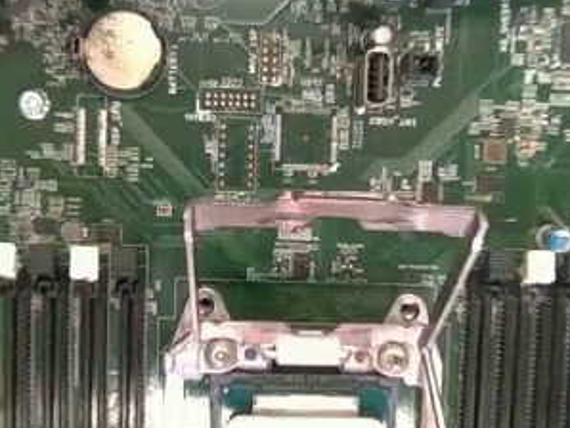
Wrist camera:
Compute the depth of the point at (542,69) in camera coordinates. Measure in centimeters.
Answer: 21.0 centimeters, roughly.
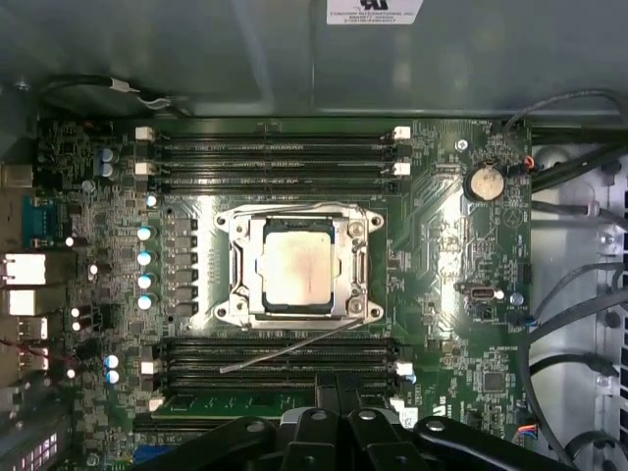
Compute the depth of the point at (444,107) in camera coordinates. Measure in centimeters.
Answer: 22.5 centimeters, roughly.
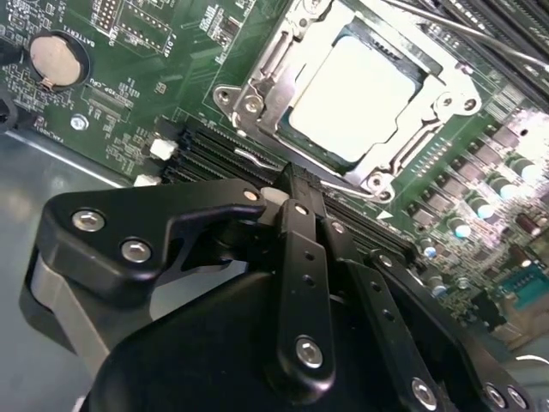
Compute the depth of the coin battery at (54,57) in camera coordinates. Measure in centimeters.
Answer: 13.9 centimeters, roughly.
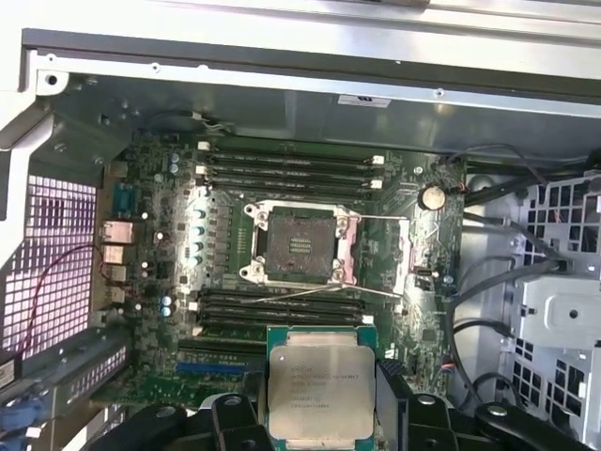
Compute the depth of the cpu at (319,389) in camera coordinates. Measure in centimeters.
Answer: 15.0 centimeters, roughly.
